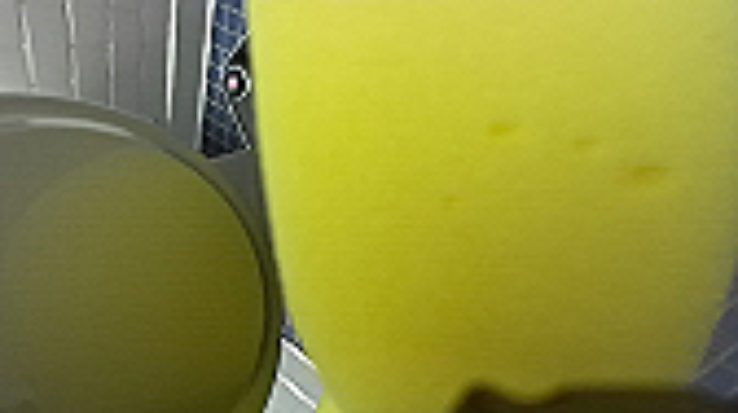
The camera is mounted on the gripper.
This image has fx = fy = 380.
Query: More than 200 centimeters between the camera and point [173, 19]? (Y/N)
Result: N
Query: How far apart, point to point, are point [213, 28] and point [125, 81]? Tell me briefly.
Result: Around 29.0 centimeters, point to point.
Query: Find the distance between point [213, 28] and the camera. Answer in a sentence.
Result: Its depth is about 105.1 centimeters.
Query: How far does point [204, 120] lie from the point of view of this shot? Tell me briefly.
Result: Roughly 118.0 centimeters from the viewpoint.
Query: How far from the camera would you say point [125, 81] is? Tell me briefly.
Result: About 89.9 centimeters from the camera.
Query: How far is point [151, 28] from where the picture was taken? Tell me briefly.
Result: Roughly 89.8 centimeters from the viewpoint.
Query: Point [164, 68] or point [103, 63], farther from camera? Answer in a sentence.
Result: It would be point [164, 68].
